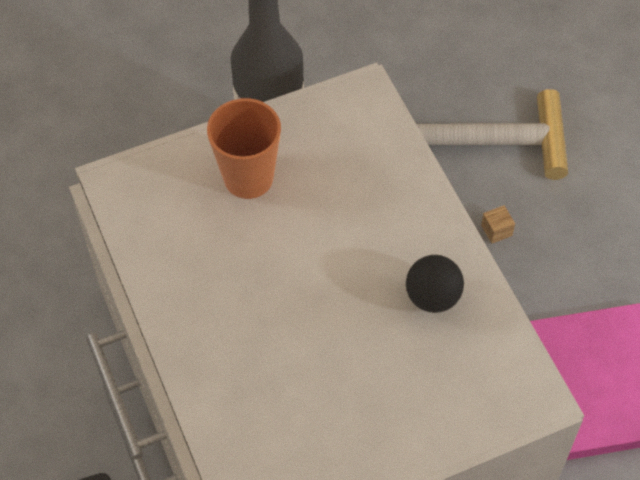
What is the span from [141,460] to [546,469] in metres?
0.389

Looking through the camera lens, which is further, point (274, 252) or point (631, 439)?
point (631, 439)

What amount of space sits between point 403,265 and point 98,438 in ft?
1.272

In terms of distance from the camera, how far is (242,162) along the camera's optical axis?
1191mm

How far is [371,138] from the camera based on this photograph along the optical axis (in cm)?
129.5

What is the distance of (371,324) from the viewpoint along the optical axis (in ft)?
3.910

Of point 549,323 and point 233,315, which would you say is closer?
point 233,315

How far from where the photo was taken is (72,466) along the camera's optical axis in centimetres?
136.3

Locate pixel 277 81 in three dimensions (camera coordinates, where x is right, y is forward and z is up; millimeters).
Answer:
(-44, 1374, 163)

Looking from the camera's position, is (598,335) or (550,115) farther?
(550,115)

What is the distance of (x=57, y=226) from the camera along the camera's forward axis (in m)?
1.509

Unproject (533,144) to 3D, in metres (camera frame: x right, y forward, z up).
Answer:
(0.248, 1.552, 0.111)

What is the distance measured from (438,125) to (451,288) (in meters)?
0.425

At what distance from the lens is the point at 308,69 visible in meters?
1.621

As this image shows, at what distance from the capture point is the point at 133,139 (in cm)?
157.0

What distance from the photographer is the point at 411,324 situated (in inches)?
46.91

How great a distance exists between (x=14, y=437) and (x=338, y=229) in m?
0.419
